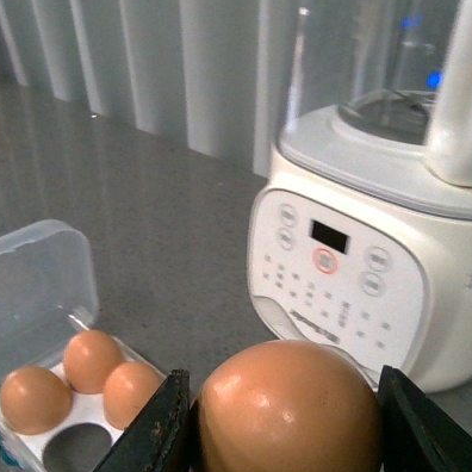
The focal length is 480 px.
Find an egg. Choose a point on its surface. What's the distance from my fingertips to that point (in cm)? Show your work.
Where the fingertips would meet: pixel (272, 386), depth ≈ 10.0 cm
Egg: pixel (285, 439), depth ≈ 8.4 cm
Ahead = object depth - fingertip depth = 8.4 - 10.0 = -1.6 cm
Right of the fingertips ≈ 0.1 cm
Down from the fingertips ≈ 0.6 cm
Distance = √(ahead² + right² + down²) = √((-1.6)² + 0.1² + 0.6²) = 1.7 cm
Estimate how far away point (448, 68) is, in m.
0.256
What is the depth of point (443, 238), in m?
0.265
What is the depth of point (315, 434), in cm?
8.5
